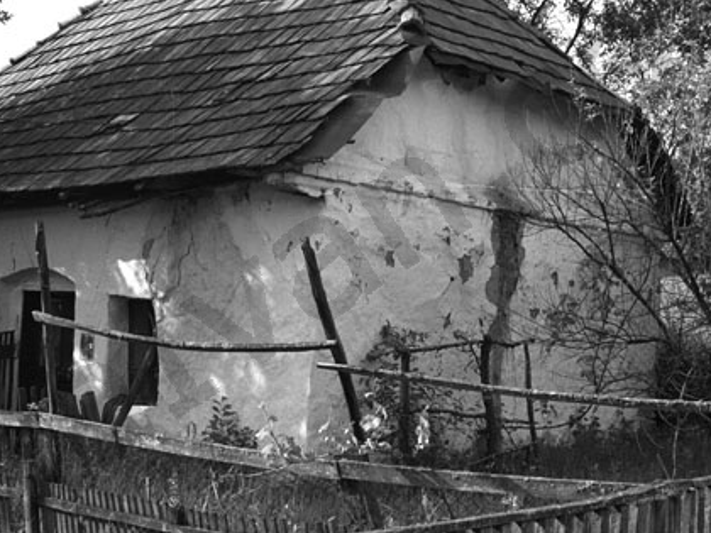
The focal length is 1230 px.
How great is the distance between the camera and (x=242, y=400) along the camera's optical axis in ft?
33.5

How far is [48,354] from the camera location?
27.0 ft

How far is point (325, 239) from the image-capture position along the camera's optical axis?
1011 cm

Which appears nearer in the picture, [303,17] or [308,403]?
[308,403]

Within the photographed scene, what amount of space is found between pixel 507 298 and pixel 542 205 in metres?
0.97

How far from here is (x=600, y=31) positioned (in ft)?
74.2

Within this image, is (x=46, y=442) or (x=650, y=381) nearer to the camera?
(x=46, y=442)

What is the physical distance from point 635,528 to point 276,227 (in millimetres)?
6411

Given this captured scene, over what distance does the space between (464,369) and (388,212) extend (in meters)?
1.73

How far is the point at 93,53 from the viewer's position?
1442 cm

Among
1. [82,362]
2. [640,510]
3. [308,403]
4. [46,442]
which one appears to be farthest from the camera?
[82,362]

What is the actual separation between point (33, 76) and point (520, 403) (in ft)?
23.7

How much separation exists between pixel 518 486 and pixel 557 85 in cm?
762

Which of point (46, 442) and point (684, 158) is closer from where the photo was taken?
point (46, 442)

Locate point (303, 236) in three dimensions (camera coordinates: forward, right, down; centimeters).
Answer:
(1004, -42, -25)

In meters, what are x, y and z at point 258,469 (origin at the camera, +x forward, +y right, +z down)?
(6.49, -0.52, 1.08)

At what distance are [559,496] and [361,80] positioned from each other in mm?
5646

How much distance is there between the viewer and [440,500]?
649 cm

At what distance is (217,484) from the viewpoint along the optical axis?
7.27 metres

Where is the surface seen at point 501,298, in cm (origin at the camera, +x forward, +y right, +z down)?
(1186, 139, 31)

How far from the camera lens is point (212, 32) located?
12.9m

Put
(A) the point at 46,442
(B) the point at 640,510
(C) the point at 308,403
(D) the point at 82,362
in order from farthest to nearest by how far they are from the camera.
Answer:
(D) the point at 82,362, (C) the point at 308,403, (A) the point at 46,442, (B) the point at 640,510

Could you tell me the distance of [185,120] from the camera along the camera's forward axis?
437 inches
